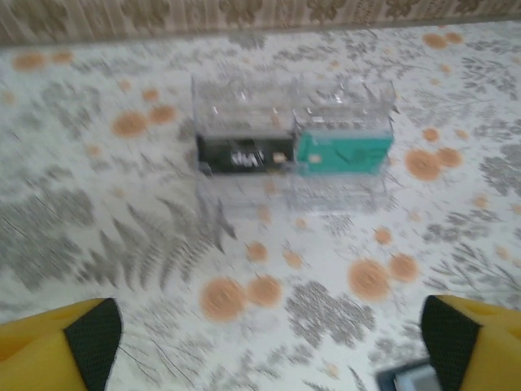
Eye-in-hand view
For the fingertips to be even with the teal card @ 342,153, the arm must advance 238mm.
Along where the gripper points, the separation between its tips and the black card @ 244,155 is 228mm.
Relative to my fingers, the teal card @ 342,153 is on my right.
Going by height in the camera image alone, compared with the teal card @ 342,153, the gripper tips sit lower.
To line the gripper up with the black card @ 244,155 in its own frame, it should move 21mm left and 28mm down.
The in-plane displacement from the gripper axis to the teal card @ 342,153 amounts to 77mm right and 29mm down.
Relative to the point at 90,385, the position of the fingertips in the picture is higher.
